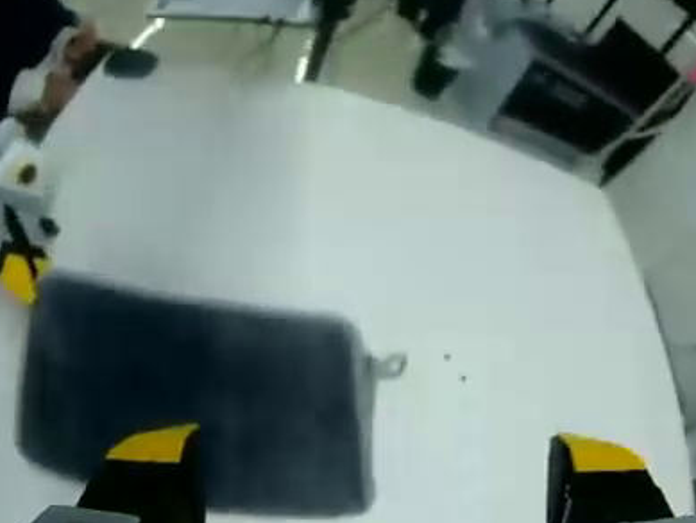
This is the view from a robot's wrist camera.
The distance from the camera to the grey towel seen at (197, 394) is 30.5 cm.
Weighing the bench seen at (487, 301) against the point at (539, 27) for camera distance, the nearer is the bench seen at (487, 301).
Looking through the camera, the point at (174, 464) is about 8.7 cm away.
The offset in depth of the point at (600, 58) relative to the point at (371, 391) is 181.1 cm.
The distance from the camera to the point at (340, 137) is 57.5 cm.
The camera sees the point at (140, 461) at a depth of 8.6 cm.
